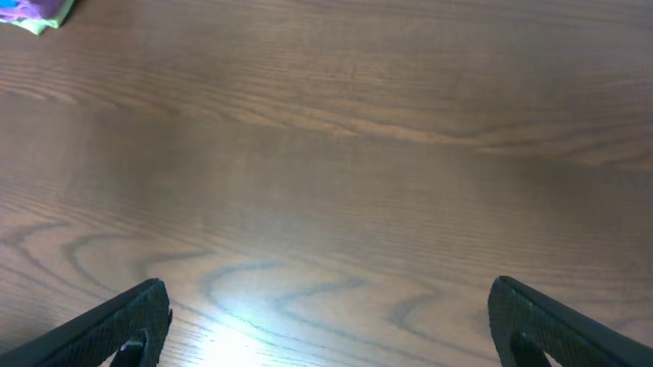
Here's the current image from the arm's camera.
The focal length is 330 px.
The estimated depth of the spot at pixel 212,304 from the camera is 40.6 centimetres.
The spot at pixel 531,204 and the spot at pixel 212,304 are 39.9 centimetres apart.
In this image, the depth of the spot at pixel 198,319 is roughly 40.4 centimetres.
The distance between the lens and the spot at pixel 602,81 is 40.8 centimetres.
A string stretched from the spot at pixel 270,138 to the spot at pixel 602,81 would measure 42.6 centimetres.
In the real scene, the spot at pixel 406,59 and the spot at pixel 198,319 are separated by 43.3 centimetres, point to point.
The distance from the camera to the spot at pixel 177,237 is 43.4 centimetres.
